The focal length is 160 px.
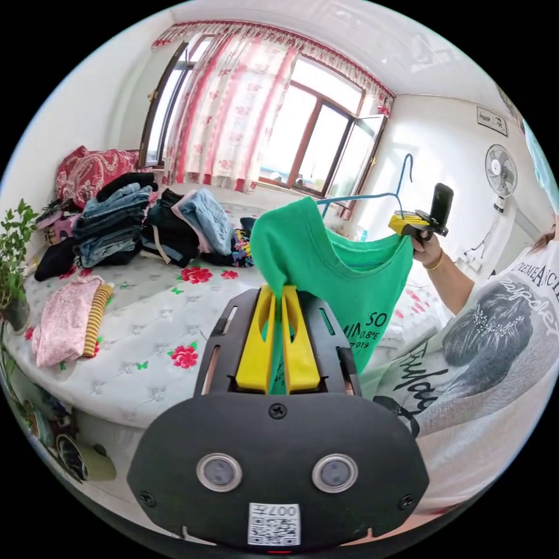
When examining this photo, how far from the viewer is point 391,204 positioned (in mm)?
1761

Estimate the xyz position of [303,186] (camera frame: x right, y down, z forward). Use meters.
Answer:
(0.335, -1.518, 2.258)

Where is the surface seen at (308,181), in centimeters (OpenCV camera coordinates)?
(42.3, -160.7, 226.4)

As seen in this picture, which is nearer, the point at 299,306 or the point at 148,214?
the point at 299,306

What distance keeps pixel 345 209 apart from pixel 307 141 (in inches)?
46.51

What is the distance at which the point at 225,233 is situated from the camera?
0.830 metres

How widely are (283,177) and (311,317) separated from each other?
8.363ft

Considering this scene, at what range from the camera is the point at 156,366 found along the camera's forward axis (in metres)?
0.350

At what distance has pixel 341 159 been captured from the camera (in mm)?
2008

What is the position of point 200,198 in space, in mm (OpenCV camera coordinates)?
(-358, -377, 614)

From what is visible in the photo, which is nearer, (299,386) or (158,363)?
(299,386)

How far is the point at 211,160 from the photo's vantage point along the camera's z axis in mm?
1455

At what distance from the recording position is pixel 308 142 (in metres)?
1.815

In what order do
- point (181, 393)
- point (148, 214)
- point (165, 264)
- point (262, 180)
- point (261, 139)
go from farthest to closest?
1. point (262, 180)
2. point (261, 139)
3. point (165, 264)
4. point (148, 214)
5. point (181, 393)

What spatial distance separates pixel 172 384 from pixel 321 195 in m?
2.741

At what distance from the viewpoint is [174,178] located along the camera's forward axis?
1391mm

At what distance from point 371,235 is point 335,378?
256.1 centimetres

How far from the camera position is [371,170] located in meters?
1.736

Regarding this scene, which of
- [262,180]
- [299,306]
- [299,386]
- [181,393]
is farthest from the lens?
[262,180]

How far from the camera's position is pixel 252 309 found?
0.314 ft

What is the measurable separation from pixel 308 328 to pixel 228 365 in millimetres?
45

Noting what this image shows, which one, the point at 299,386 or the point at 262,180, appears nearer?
the point at 299,386

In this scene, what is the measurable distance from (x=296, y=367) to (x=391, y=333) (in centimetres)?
77.9
